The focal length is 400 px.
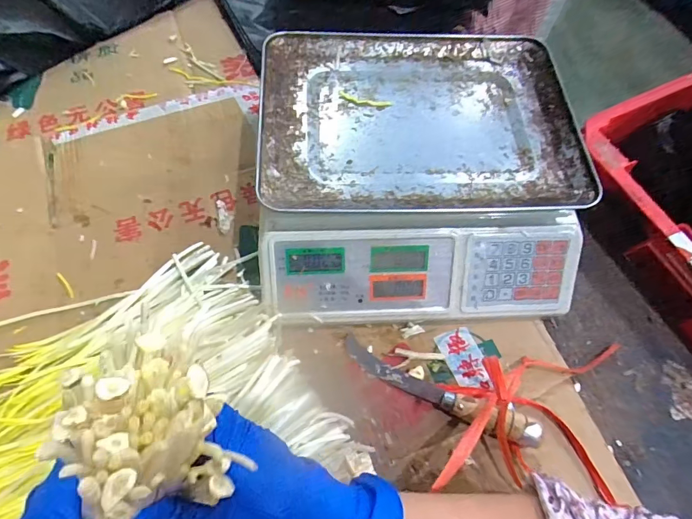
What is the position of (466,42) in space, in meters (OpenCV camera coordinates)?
(0.140, -0.252, 0.469)

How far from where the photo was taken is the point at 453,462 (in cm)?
34.2

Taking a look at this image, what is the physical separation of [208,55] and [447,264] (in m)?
0.498

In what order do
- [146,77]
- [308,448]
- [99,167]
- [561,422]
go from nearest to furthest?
[308,448], [561,422], [99,167], [146,77]

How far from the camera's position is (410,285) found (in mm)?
421

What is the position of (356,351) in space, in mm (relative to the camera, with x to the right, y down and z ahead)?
(12, 98, 431)

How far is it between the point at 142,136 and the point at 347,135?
306 mm

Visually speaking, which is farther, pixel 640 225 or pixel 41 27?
pixel 41 27

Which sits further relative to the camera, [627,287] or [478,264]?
[627,287]

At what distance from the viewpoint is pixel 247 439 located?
0.787ft

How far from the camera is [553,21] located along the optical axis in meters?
1.603

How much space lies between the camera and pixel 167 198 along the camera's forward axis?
511 mm

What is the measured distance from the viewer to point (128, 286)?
45.7 cm

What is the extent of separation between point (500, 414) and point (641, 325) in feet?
0.702

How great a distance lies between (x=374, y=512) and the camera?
0.225 m

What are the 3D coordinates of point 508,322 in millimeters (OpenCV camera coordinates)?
(179, 69, 446)

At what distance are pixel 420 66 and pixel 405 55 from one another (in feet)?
0.074

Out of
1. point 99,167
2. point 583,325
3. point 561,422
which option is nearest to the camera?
point 561,422

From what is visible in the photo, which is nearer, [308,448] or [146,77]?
[308,448]

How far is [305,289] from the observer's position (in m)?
0.416

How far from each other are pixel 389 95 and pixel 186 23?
416 millimetres

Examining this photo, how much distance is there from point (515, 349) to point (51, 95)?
28.18 inches

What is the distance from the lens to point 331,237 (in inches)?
15.65
